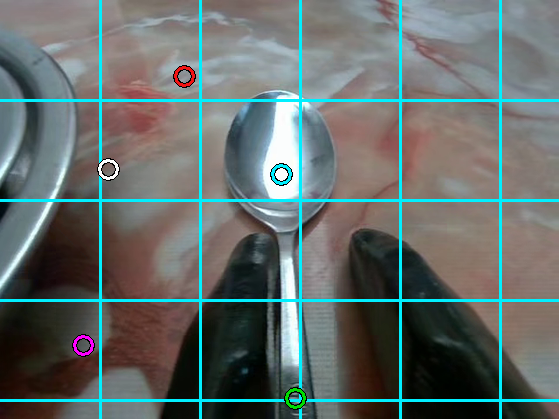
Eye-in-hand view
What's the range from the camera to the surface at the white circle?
approx. 13.6 cm
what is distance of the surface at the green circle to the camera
approx. 7.6 cm
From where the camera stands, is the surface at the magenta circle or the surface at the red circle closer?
the surface at the magenta circle
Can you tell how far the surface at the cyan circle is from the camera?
approx. 12.6 cm
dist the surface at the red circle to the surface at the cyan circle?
approx. 9.8 cm
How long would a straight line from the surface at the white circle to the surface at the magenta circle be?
approx. 7.0 cm
